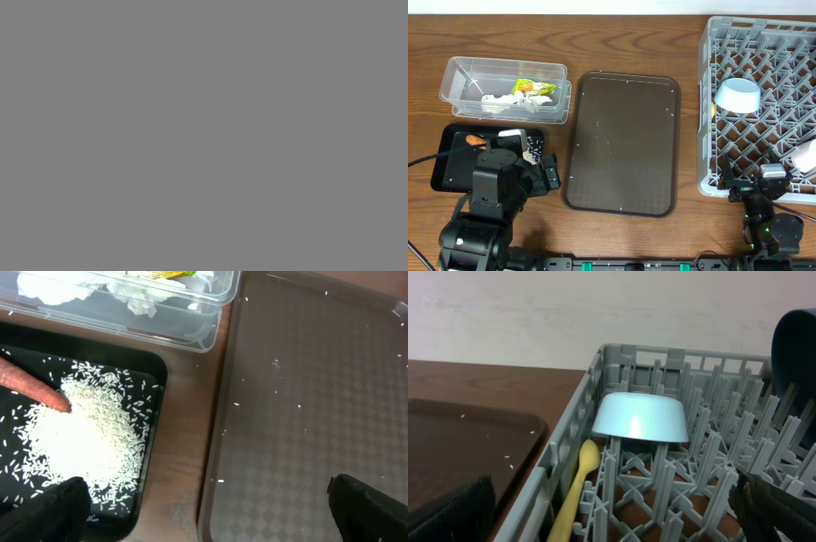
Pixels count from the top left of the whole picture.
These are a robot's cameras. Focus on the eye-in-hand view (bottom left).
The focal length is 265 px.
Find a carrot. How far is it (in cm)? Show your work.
Pixel: (14, 385)
Edge pixels: (9, 389), (19, 368)
Apparent size = sqrt((19 - 9)^2 + (389 - 368)^2) = 23 px
True size: about 2.3 cm
Depth = focal length * true size / apparent size = 265 * 2.3 / 23 = 26.5 cm
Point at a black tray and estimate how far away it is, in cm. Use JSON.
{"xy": [158, 404], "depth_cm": 30.7}
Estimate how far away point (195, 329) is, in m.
0.312
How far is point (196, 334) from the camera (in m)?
0.325
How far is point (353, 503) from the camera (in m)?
0.080
